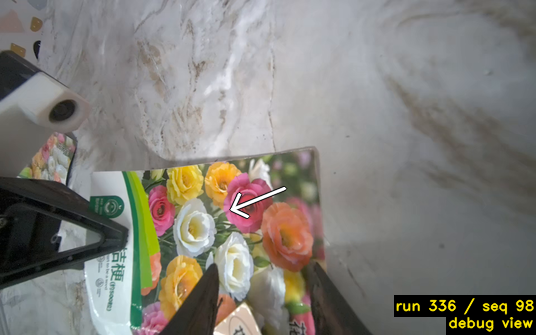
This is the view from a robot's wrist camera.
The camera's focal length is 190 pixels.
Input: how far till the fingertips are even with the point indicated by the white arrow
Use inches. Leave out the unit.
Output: 1.2
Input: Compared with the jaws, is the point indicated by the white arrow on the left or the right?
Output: left
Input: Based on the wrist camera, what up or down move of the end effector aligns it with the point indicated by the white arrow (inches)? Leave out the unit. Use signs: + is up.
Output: 0.5
